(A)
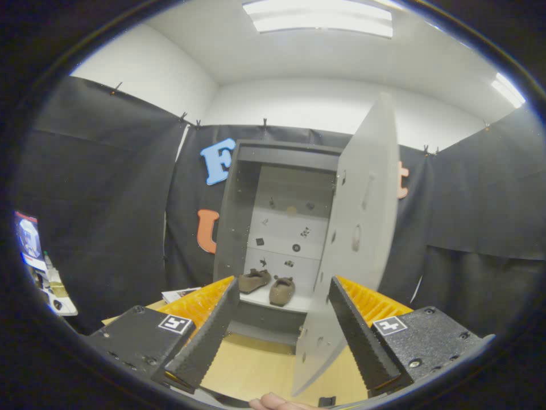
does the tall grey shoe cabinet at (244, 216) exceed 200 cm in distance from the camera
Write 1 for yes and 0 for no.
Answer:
0
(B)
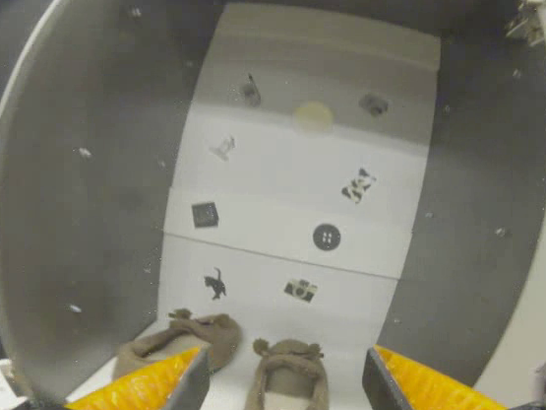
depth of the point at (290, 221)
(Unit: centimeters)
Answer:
42.9 cm
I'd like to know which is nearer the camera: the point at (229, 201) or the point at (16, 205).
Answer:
the point at (16, 205)
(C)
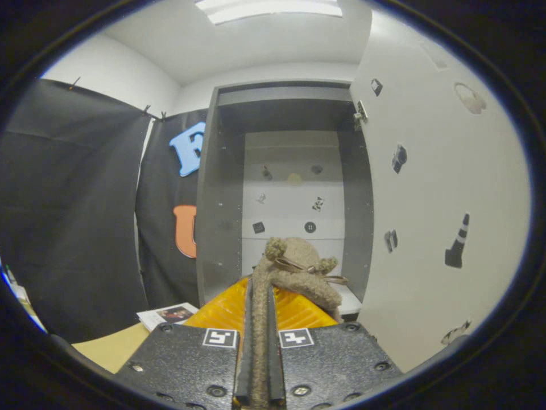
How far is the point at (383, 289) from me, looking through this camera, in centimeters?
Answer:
24.6 cm
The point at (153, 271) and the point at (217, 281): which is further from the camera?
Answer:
the point at (153, 271)
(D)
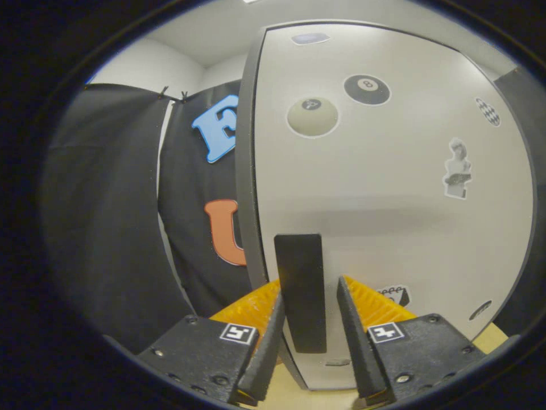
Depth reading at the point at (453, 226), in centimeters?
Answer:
10.3 cm
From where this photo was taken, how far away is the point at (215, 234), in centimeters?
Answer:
82.8 cm
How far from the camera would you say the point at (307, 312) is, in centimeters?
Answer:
11.8 cm
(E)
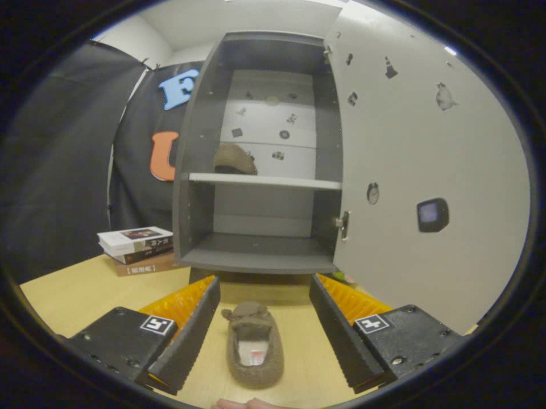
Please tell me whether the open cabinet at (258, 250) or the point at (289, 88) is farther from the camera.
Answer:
the point at (289, 88)
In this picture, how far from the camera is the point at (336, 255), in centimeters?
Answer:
37.1 cm
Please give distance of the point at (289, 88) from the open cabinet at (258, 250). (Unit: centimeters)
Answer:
74.7 cm
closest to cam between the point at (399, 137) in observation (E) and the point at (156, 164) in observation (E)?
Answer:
the point at (399, 137) in observation (E)
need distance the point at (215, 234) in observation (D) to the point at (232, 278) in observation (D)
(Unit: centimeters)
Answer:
25.4 cm
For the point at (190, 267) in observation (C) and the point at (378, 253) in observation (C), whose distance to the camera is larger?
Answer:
the point at (190, 267) in observation (C)
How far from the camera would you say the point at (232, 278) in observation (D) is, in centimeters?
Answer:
79.8 cm
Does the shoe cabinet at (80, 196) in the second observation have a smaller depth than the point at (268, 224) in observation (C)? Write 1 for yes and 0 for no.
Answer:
1
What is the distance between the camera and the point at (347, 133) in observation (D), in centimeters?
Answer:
12.9 cm
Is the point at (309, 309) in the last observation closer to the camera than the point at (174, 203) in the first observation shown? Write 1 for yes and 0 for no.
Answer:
1
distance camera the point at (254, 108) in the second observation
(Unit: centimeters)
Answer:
43.5 cm
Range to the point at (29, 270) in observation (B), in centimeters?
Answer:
18.9 cm
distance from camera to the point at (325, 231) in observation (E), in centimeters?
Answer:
50.2 cm
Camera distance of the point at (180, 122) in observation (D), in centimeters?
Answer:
87.6 cm
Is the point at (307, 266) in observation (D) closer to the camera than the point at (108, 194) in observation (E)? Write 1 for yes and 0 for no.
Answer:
1
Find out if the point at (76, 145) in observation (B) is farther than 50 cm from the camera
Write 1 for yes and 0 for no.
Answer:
0
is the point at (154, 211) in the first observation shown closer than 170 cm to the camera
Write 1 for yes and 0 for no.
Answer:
1
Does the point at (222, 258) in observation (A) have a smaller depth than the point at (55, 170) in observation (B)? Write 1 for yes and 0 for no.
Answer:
0
